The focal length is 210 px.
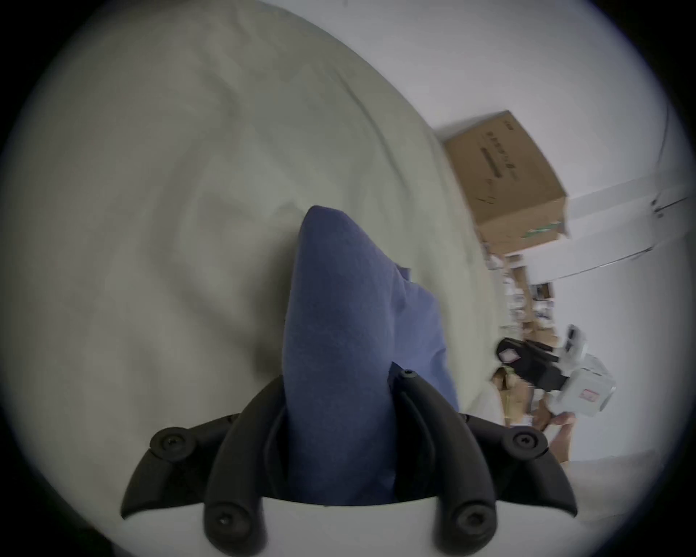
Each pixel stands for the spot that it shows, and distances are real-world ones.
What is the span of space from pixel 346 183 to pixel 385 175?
0.103 meters

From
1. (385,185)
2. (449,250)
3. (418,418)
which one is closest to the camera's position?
(418,418)

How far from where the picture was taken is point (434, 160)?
1.902 feet

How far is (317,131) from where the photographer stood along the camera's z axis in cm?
19.3

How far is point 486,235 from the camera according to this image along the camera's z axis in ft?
2.830

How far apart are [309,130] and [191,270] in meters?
0.185

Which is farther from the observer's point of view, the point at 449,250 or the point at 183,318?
the point at 449,250

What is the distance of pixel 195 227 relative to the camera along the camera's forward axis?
98 millimetres

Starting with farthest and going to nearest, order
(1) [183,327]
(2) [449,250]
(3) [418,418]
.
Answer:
1. (2) [449,250]
2. (1) [183,327]
3. (3) [418,418]

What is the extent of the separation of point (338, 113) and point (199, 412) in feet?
1.160

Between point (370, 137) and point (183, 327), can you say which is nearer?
point (183, 327)

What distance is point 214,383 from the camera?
0.089 m

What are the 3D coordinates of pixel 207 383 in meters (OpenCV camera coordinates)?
(-0.077, 0.057, 0.087)

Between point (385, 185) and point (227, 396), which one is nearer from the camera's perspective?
point (227, 396)

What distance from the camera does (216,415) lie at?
0.084 m

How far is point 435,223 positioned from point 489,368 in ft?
1.632

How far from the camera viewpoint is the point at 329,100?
0.749 ft

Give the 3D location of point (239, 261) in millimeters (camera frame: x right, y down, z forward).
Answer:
(-67, -11, 115)

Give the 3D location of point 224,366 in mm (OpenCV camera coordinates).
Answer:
(-69, 49, 96)

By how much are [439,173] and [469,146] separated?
0.607 meters

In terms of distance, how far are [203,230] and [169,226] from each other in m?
0.022

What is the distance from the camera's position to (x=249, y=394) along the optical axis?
0.101 m

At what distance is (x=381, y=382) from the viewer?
8.2 centimetres
